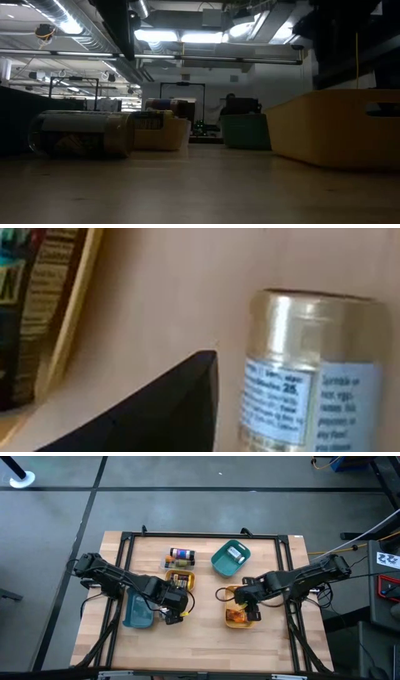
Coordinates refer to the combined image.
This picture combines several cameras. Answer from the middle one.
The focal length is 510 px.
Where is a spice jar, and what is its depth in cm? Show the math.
Pixel: (309, 424)
Opposite edges: (241, 423), (374, 437)
Size in pixels = √((374 − 241)² + (437 − 423)²) = 134 px
Physical size ≈ 5.5 cm
Depth = focal length × physical size ÷ size in pixels = 510 × 5.5 ÷ 134 = 20.9 cm
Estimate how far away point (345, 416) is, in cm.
20.1
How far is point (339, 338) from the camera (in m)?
0.199
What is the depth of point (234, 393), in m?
0.259
